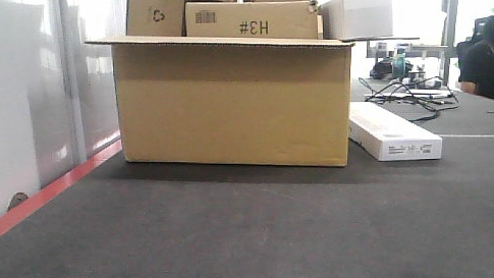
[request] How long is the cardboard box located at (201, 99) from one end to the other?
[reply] Approximately 43.6 cm.
